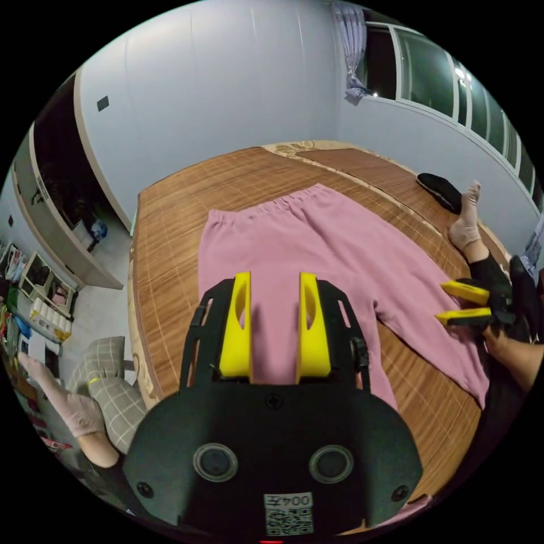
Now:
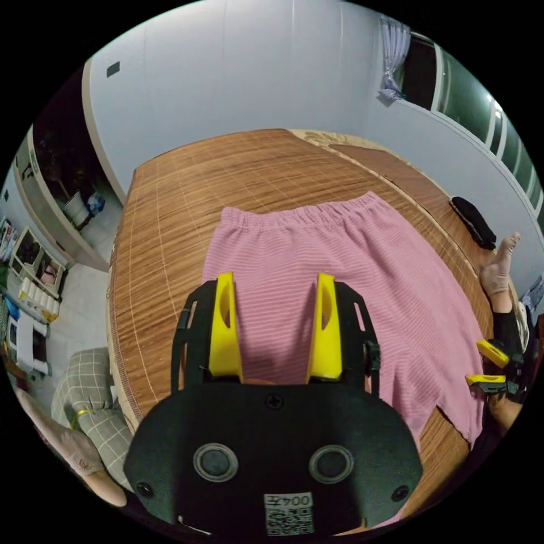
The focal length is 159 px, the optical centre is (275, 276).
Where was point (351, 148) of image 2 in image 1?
[317, 152]
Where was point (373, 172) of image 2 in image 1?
[330, 169]
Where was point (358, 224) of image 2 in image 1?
[299, 205]
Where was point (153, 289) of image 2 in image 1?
[165, 265]
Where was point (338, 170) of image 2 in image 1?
[297, 173]
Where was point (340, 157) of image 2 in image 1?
[303, 162]
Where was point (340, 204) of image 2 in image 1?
[289, 196]
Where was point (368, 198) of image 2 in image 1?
[313, 188]
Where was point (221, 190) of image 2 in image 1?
[207, 202]
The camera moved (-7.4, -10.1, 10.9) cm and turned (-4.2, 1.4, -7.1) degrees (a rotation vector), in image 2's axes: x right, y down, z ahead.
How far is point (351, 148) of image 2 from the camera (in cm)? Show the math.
Match in image 1: (317, 152)
Lens distortion: too large to triangulate
Depth by eye ≈ 61.4 cm
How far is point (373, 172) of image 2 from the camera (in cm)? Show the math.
Match in image 1: (330, 169)
Lens distortion: too large to triangulate
Depth by eye ≈ 45.7 cm
